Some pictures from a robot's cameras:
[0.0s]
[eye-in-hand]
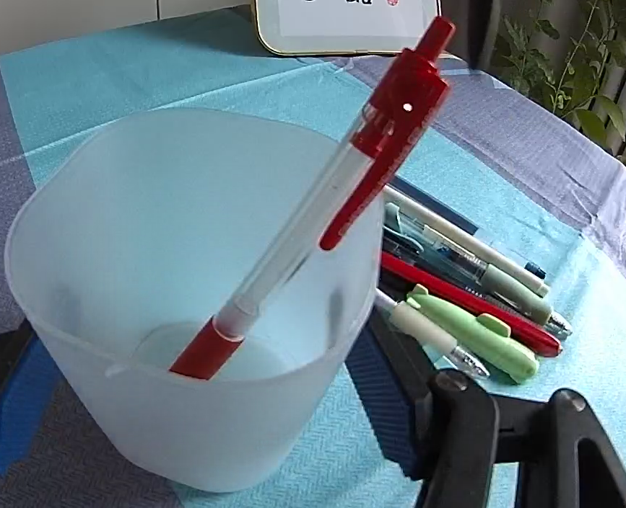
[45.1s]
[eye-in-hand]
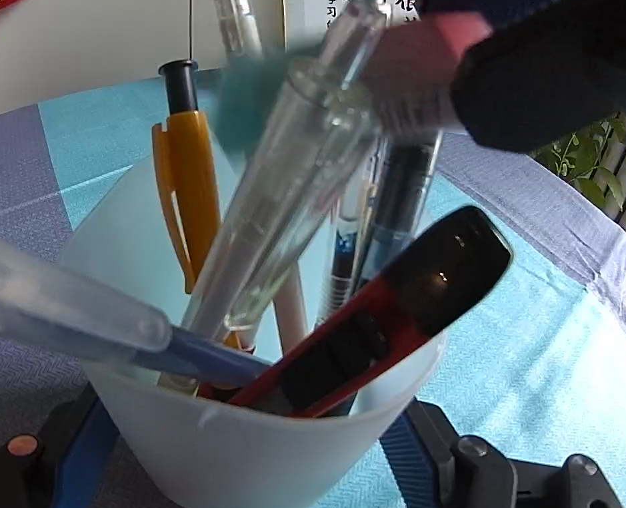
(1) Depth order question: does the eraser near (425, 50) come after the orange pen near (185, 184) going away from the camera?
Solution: no
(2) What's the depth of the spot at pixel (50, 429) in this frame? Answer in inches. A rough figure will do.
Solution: around 3 inches
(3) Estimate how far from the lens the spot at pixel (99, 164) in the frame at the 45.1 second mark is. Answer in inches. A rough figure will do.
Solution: around 10 inches
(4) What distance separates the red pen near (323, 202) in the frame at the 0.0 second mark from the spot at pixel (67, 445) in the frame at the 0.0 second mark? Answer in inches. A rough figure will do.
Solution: around 5 inches
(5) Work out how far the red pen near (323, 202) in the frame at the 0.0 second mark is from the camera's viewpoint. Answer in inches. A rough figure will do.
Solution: around 3 inches
